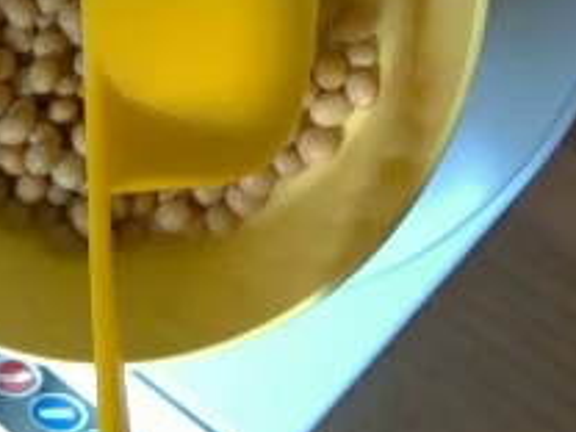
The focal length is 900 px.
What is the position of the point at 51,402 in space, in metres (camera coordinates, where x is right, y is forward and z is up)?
(-0.058, 0.215, -0.046)

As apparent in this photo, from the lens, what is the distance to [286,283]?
0.15 meters

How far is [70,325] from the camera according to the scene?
0.15 metres

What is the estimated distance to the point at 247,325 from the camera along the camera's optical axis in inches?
5.57

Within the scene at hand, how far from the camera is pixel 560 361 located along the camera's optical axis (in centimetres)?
21.9

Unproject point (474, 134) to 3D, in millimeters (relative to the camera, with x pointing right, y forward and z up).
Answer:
(33, 176, 15)

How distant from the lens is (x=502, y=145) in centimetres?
17.7

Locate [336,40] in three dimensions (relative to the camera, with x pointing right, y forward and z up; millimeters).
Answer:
(8, 167, 31)

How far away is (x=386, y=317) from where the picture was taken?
0.652 feet

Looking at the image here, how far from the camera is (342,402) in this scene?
22.7cm

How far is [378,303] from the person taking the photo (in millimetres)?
198

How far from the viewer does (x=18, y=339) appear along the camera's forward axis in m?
0.14

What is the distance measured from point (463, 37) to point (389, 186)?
0.03m

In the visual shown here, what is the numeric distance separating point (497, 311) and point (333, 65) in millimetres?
82
